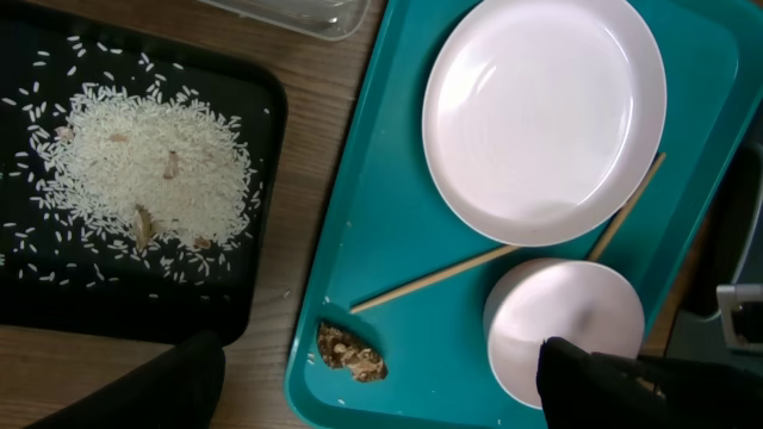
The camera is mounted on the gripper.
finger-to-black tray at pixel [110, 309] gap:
27 cm
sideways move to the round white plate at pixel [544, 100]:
12 cm to the right
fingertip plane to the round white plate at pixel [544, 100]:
23 cm
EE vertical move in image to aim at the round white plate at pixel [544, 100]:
up
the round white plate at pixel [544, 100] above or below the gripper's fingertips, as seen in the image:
above
